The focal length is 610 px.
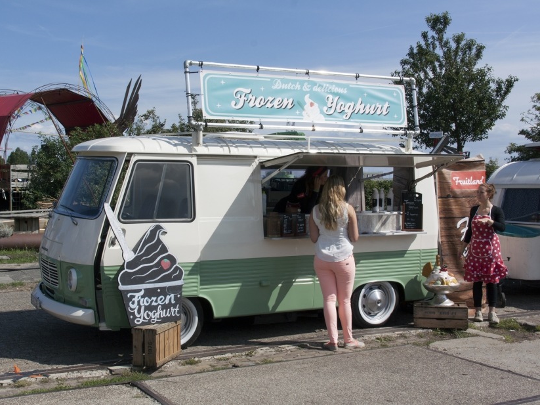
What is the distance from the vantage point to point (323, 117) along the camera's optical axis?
7.41 meters

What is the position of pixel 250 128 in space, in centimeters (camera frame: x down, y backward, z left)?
(-87, -713, 23)

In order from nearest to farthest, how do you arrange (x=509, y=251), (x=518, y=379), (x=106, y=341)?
(x=518, y=379), (x=106, y=341), (x=509, y=251)

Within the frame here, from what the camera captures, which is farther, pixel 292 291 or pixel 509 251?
pixel 509 251

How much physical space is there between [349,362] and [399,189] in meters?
2.81

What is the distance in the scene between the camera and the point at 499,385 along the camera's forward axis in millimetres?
5443

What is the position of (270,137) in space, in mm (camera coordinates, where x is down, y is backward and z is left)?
(-794, -7470, 0)

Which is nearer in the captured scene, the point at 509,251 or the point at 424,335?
the point at 424,335

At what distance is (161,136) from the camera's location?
22.7 feet

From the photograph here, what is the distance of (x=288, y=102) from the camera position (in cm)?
719

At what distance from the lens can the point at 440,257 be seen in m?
8.13

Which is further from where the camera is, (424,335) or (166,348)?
(424,335)

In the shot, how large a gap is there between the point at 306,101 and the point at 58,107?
1520 cm

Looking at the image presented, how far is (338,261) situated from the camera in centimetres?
648

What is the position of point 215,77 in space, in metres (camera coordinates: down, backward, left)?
(-1.38, -6.74, 0.60)

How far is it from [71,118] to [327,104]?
595 inches

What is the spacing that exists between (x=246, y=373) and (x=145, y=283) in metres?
1.35

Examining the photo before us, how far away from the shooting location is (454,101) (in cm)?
1718

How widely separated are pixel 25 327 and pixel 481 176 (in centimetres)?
646

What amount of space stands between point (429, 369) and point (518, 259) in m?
4.57

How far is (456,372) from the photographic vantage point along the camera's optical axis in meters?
5.80

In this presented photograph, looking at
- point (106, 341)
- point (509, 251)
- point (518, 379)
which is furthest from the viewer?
point (509, 251)

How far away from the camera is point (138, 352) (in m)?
5.80
